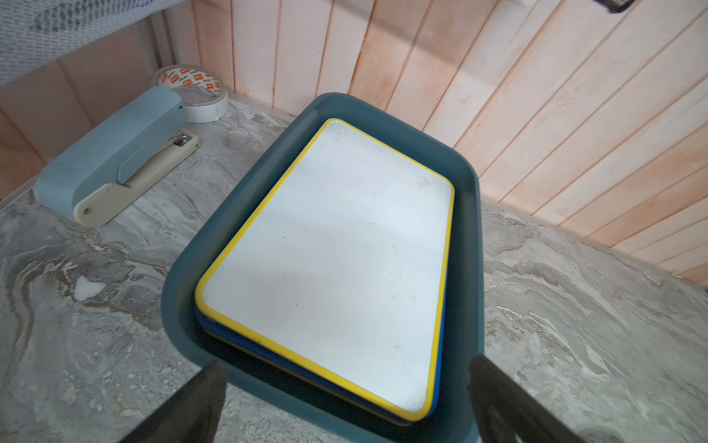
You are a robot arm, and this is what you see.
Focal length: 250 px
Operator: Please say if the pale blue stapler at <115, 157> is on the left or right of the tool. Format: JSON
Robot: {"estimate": "left"}
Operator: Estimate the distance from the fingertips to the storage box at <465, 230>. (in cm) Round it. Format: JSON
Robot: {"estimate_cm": 26}
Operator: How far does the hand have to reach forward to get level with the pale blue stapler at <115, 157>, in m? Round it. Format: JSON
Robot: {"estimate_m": 0.17}
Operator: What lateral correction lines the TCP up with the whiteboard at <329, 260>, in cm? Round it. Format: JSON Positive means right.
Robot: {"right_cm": -2}
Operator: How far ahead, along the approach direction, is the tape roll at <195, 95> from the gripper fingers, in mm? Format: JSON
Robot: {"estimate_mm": 329}
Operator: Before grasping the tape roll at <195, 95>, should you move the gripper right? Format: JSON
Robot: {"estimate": false}
